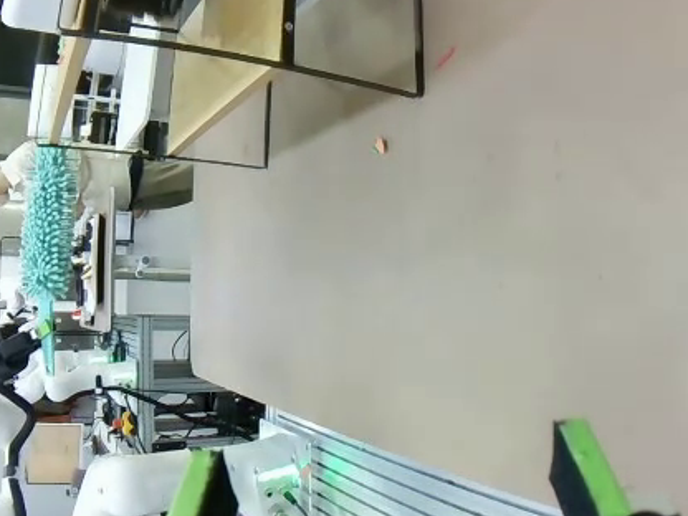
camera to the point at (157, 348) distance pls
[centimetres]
approximately 289.8 centimetres
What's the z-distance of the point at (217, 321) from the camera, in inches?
approximately 44.1 inches
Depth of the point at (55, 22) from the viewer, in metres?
approximately 0.455 metres
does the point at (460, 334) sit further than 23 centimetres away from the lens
yes
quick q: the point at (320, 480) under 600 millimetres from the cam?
no
